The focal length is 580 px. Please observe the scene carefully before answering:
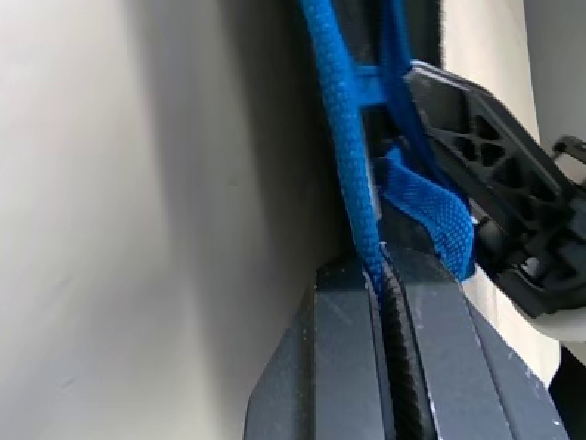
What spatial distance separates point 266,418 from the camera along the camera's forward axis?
6.3cm

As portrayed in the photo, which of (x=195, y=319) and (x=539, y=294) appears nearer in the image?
(x=195, y=319)

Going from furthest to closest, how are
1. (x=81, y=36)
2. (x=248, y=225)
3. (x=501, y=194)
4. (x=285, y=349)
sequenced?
(x=501, y=194)
(x=248, y=225)
(x=81, y=36)
(x=285, y=349)

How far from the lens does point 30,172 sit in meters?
0.082

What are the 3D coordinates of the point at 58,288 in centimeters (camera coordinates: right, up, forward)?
(-3.4, -1.0, 8.5)

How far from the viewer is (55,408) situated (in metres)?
0.084

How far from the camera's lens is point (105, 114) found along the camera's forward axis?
0.311 feet

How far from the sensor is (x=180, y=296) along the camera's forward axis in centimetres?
10.6

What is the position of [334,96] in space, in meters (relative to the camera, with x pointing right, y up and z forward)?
(0.006, 0.019, 0.087)

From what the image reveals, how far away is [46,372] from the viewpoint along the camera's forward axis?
0.272ft

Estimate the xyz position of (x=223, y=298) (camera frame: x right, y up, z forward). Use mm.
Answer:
(-14, -16, 116)

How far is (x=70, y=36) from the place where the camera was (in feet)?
0.296

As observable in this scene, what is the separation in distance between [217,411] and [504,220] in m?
0.127

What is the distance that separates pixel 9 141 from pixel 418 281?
2.32 inches

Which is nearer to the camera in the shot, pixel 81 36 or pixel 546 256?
pixel 81 36

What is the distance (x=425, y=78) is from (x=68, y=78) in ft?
0.374

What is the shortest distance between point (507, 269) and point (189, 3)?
15.0cm

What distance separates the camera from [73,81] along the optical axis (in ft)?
0.295

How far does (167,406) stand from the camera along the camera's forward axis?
102mm

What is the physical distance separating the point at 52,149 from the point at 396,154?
0.107m

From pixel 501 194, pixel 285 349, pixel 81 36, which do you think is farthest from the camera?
pixel 501 194

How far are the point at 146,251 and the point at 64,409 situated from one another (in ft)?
0.091

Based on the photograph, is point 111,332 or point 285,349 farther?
point 111,332
